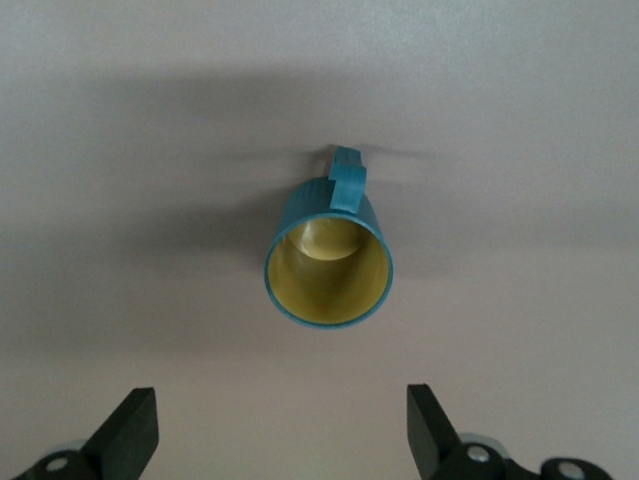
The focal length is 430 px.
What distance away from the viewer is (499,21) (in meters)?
0.290

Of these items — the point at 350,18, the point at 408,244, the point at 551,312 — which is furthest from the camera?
the point at 551,312

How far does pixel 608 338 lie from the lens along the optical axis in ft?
1.295

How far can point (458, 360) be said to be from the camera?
411 mm

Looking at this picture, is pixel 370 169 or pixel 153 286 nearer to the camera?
pixel 370 169

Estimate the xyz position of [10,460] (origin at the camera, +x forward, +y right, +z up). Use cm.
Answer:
(49.0, -36.3, -25.9)

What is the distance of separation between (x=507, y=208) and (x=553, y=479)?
28.2 cm

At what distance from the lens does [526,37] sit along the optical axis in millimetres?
293

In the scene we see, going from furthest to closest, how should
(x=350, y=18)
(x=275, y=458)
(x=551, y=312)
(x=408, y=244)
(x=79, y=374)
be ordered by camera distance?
(x=275, y=458)
(x=79, y=374)
(x=551, y=312)
(x=408, y=244)
(x=350, y=18)

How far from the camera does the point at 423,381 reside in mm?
423

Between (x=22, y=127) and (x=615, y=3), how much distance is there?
44.1 cm

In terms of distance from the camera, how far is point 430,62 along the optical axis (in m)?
0.302

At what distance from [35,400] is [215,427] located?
19.7 centimetres

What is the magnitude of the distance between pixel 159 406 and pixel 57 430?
131mm

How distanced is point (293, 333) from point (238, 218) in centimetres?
12.5

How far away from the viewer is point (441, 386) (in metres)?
0.425

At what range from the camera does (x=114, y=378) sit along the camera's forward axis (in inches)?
17.15

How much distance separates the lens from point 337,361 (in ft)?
1.368

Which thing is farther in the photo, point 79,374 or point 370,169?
point 79,374

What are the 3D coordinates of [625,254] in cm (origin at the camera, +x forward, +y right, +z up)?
(35.9, 25.7, -1.2)

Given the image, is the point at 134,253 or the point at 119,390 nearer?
the point at 134,253

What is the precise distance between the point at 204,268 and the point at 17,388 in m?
0.267

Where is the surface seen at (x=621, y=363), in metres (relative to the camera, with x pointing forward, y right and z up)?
(0.406, 0.287, -0.117)
